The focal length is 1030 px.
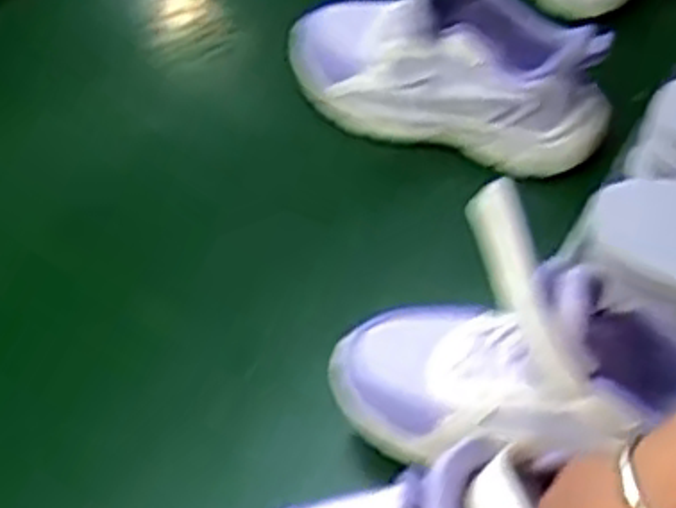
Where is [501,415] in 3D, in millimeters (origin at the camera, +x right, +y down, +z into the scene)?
(82, 81, 515)

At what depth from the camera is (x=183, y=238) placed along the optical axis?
0.82 metres

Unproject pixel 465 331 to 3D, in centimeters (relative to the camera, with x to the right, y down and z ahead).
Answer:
(6.9, 4.2, 55.9)

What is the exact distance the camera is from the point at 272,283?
2.669 feet

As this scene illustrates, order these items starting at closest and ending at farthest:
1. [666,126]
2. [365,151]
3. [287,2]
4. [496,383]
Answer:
[496,383] < [666,126] < [365,151] < [287,2]

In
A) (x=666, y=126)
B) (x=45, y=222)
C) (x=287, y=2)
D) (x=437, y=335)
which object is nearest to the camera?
(x=437, y=335)

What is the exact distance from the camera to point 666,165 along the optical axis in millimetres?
617

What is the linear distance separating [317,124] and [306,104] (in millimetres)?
21

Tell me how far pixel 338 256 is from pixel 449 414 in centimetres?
26.6

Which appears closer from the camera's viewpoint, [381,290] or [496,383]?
[496,383]

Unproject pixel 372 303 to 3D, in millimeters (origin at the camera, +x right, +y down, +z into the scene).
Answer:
(27, 38, 799)

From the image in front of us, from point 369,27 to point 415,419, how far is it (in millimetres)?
321

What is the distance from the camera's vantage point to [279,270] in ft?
2.64

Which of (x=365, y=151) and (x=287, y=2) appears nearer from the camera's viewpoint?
(x=365, y=151)

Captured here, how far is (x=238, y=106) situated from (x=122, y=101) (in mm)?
95

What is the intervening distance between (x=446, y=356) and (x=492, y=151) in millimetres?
226

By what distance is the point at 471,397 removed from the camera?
1.719 ft

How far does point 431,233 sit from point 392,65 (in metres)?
0.12

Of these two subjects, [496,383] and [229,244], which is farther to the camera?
[229,244]

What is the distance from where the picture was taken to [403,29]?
2.350ft

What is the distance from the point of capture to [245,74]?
2.679ft

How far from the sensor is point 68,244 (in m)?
0.85

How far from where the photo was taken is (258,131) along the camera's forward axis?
805 mm
